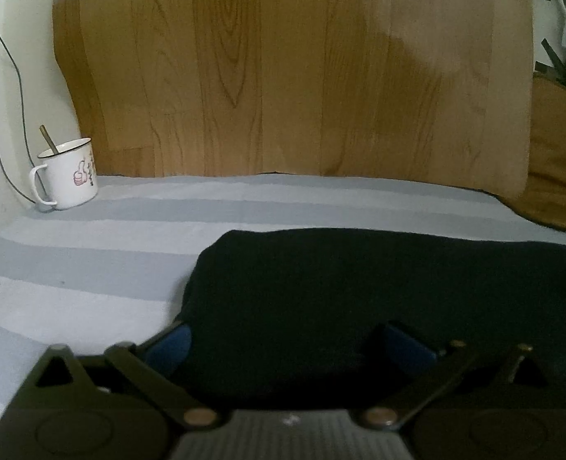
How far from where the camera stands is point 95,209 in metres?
0.36

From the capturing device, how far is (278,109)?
428mm

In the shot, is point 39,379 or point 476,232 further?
point 476,232

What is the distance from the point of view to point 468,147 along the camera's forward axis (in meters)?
0.42

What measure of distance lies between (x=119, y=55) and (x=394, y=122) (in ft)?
1.39

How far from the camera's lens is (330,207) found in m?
0.37

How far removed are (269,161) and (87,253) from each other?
0.29 m

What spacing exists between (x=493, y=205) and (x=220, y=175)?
1.426ft

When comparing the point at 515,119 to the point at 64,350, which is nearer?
the point at 64,350

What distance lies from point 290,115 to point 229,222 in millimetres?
206

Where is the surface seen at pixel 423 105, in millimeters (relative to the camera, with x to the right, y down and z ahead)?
(211, -192, 408)

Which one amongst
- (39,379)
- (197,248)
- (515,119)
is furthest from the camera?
(515,119)

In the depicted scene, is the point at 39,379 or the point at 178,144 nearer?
the point at 39,379

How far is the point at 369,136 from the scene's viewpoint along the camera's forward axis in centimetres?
44.1

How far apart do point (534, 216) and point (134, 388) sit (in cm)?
52.7

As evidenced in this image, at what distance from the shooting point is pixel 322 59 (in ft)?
1.27

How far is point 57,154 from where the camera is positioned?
13.34 inches

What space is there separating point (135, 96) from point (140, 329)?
0.38 meters

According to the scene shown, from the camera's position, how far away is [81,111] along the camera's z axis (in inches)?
16.15

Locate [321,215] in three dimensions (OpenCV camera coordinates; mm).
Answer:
(43, -16, 345)

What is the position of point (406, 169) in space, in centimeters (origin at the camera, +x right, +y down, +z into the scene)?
(19.5, -9.9, 45.9)

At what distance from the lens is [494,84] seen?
0.37 metres

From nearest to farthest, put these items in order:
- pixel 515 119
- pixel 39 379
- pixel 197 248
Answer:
1. pixel 39 379
2. pixel 197 248
3. pixel 515 119
